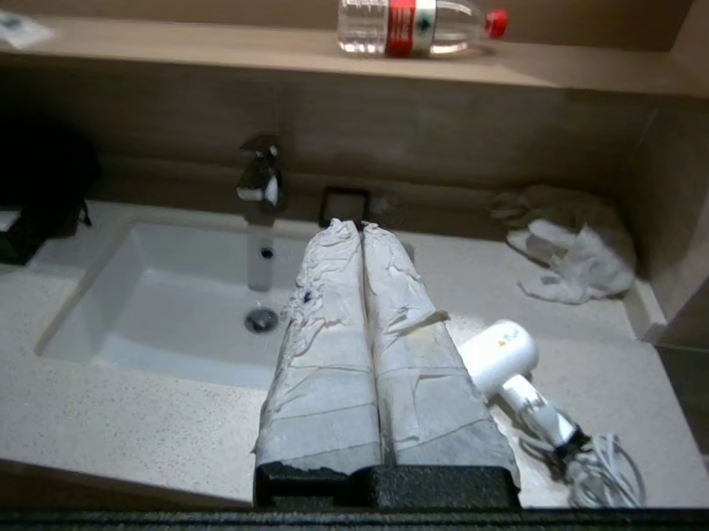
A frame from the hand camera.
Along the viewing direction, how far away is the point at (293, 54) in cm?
57.4 cm

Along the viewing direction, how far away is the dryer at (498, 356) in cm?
54.8 cm

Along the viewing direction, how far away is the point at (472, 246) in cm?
76.0 cm

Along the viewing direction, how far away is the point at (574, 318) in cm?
67.7 cm

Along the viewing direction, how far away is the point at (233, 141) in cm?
77.7 cm

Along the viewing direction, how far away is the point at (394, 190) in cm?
81.8 cm

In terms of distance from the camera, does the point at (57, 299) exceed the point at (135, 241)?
no

